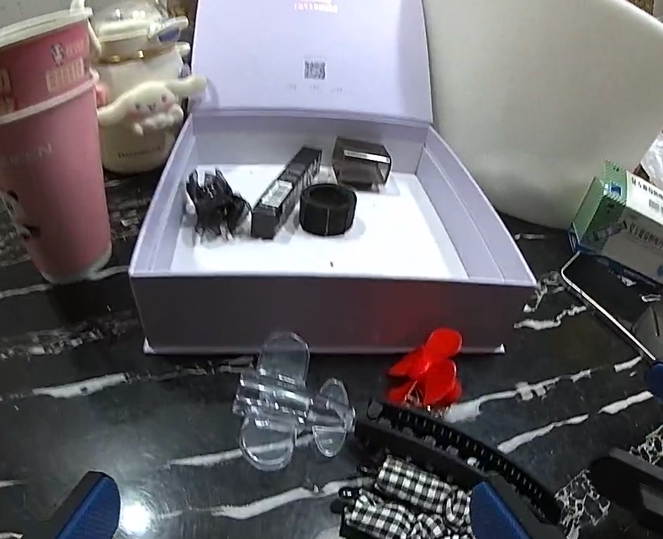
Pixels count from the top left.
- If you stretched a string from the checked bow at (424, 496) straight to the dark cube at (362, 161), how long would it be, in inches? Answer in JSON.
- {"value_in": 11.0}
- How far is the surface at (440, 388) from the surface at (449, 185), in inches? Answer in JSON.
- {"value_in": 7.9}
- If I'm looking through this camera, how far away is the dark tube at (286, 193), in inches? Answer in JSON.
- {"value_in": 12.5}
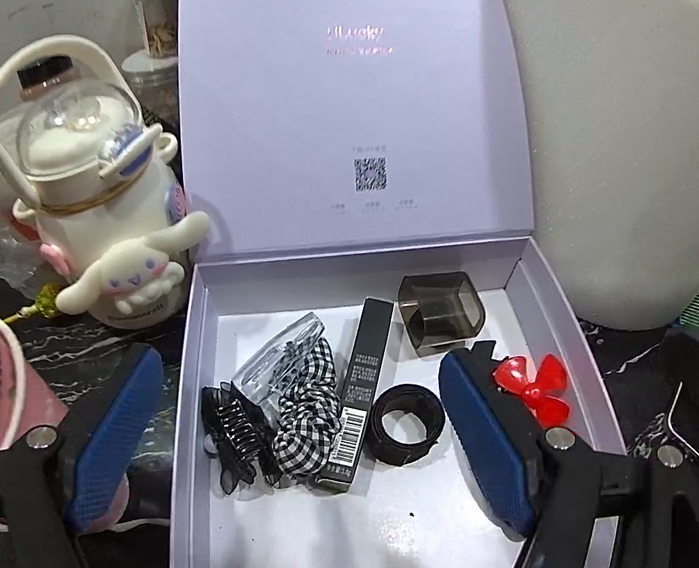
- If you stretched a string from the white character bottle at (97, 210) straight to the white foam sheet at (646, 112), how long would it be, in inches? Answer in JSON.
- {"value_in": 12.3}
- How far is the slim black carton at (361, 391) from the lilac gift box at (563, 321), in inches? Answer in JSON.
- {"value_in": 5.1}
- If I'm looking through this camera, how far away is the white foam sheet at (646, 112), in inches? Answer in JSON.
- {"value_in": 7.5}
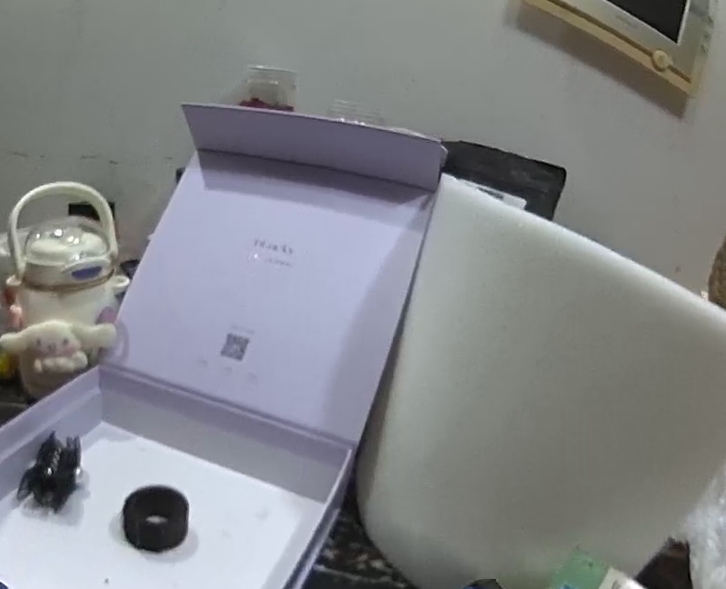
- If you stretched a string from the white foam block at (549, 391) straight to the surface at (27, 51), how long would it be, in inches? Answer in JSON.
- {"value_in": 27.6}
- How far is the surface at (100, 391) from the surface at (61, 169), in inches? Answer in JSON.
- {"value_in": 14.5}
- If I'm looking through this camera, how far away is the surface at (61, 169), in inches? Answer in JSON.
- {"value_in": 25.3}
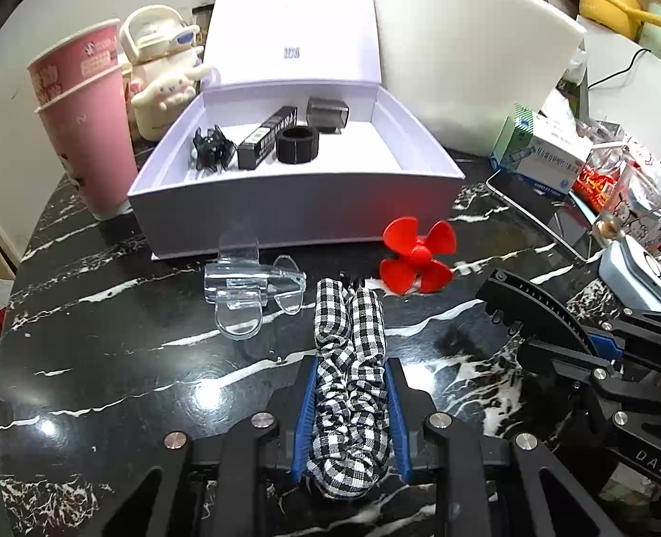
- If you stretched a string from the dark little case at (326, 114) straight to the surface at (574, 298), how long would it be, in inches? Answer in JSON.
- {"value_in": 12.6}
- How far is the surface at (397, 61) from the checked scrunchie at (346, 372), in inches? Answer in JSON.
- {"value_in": 14.5}
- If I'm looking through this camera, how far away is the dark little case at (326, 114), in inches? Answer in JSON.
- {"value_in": 11.8}
